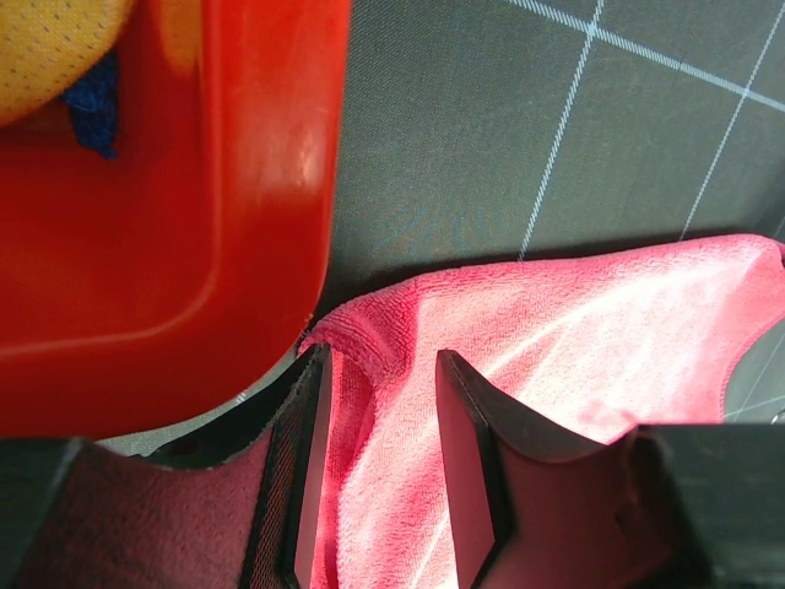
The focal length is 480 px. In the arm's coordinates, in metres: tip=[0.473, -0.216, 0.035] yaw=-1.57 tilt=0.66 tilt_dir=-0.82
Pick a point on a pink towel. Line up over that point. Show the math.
Pink towel: at (608, 342)
Spot straight below the gripper: (372, 346)
Gap right in the picture ≈ 0.134 m
Gap up in the picture ≈ -0.041 m
Picture right, in the arm's axes = (cos(yaw), sin(yaw)) = (cos(-1.57), sin(-1.57)) = (0.001, -1.000)
Picture up, in the arm's axes = (-sin(yaw), cos(yaw)) = (1.000, 0.001)
Move = gap right · picture right + gap up · picture up = 0.134 · (0.001, -1.000) + (-0.041) · (1.000, 0.001) = (-0.041, -0.134) m
New position = tip + move = (0.473, -0.216) + (-0.041, -0.134) = (0.432, -0.350) m
Distance to move = √((-0.041)² + (-0.134)²) = 0.140 m
Lined up to begin with (within 0.02 m)? 0.140 ≥ 0.02, so no
